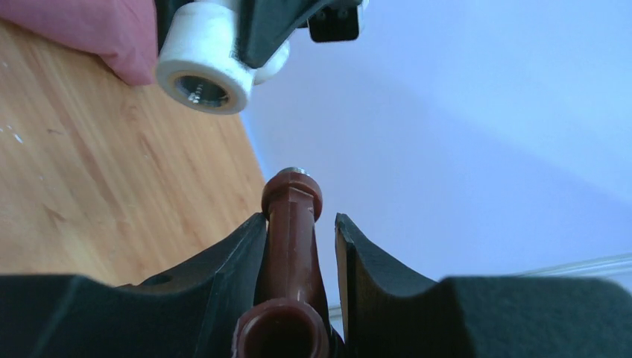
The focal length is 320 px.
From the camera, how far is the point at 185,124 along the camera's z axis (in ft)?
1.77

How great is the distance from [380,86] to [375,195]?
0.842 feet

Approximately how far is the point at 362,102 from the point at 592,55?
457 mm

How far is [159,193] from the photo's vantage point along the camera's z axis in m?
0.44

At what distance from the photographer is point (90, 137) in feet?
1.16

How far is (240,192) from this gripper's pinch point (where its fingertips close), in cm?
53.7

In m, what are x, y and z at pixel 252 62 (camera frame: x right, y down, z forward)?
(-0.024, -0.046, 0.127)

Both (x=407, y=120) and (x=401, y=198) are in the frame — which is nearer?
(x=407, y=120)

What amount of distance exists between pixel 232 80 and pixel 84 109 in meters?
0.33

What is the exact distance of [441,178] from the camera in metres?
0.75

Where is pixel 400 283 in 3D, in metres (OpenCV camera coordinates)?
(0.019, 0.023, 0.071)

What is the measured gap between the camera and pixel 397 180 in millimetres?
766

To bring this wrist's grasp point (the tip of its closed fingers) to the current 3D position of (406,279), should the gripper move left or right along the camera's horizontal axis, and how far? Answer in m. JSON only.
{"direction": "right", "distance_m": 0.028}

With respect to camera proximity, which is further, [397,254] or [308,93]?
[397,254]

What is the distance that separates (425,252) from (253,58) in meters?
0.79

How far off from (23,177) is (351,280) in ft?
1.07

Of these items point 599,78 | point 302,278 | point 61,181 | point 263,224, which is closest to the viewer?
point 302,278

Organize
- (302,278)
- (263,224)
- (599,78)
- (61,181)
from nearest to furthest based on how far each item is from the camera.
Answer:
(302,278) → (263,224) → (61,181) → (599,78)

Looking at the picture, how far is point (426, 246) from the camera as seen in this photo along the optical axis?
2.636 feet

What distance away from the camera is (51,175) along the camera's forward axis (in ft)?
0.99

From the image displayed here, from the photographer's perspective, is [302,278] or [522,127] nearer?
[302,278]

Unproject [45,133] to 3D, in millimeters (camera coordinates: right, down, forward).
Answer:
(-259, -43, 308)

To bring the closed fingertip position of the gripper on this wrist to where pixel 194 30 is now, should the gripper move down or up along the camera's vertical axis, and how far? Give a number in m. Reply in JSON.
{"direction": "up", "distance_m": 0.075}

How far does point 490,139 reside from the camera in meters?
0.71

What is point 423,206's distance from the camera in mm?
775

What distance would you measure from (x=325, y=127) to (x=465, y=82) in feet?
1.04

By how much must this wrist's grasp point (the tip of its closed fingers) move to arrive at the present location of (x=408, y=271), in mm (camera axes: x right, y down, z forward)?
(30, 5, -67)
